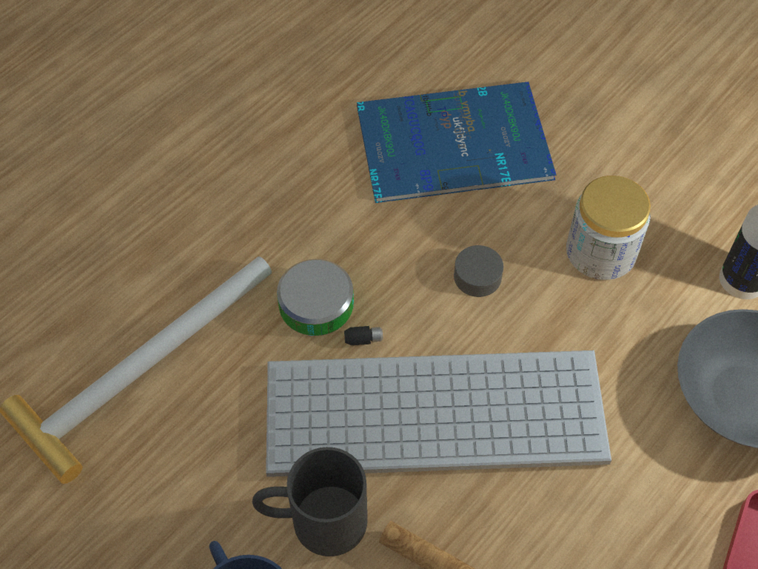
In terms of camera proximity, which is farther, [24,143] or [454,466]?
[24,143]

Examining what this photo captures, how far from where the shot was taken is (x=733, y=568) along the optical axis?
44.22 inches

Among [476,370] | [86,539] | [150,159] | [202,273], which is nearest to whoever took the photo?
[86,539]

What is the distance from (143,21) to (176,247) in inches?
14.70

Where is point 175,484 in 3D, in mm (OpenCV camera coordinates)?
(-211, 207, 1174)

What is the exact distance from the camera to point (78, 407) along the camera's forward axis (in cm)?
119.3

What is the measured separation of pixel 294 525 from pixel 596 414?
340 millimetres

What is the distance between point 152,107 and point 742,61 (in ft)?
2.519

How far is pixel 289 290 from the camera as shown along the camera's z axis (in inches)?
49.45

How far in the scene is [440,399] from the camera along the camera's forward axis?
3.955 feet

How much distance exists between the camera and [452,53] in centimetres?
148.8

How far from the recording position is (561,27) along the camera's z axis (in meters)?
1.513

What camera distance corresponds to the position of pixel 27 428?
117.9 cm

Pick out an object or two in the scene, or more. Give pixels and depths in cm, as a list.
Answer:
- jar (608,227): 122.1 cm
- keyboard (439,411): 119.8 cm

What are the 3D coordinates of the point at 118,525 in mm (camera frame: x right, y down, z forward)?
(-265, 245, 1151)

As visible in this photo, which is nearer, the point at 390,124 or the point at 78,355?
the point at 78,355

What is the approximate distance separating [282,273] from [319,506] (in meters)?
0.289

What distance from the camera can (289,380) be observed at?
1220 mm
